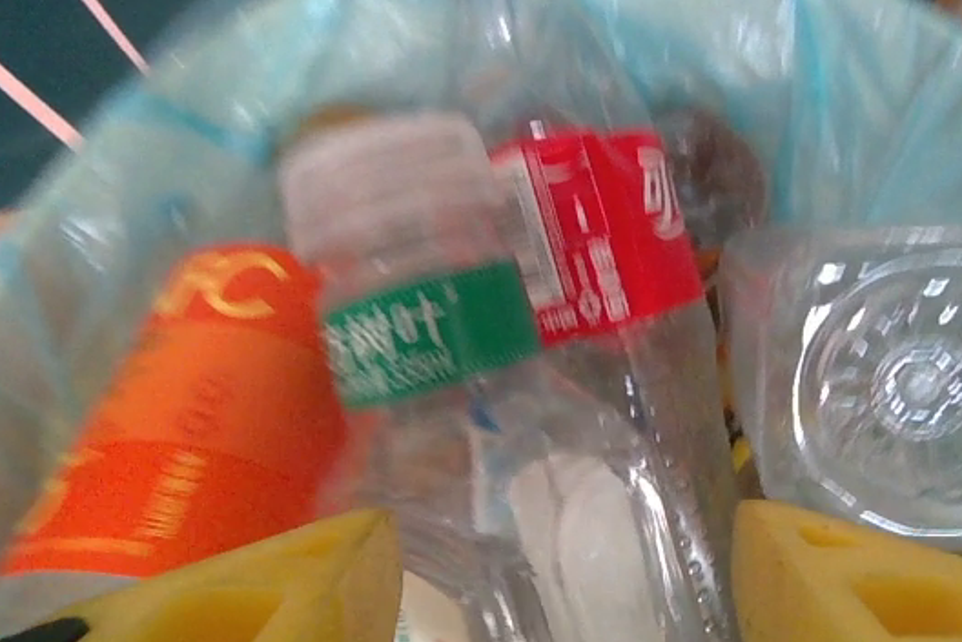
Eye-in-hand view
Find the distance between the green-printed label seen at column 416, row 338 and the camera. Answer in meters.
0.125 m.
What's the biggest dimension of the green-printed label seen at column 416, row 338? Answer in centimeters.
3.8 cm.
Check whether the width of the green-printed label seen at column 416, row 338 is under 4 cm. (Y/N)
Y.
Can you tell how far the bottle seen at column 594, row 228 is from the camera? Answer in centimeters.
15.8 cm.
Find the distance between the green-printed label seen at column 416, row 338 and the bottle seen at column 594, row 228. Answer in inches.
2.0 in.
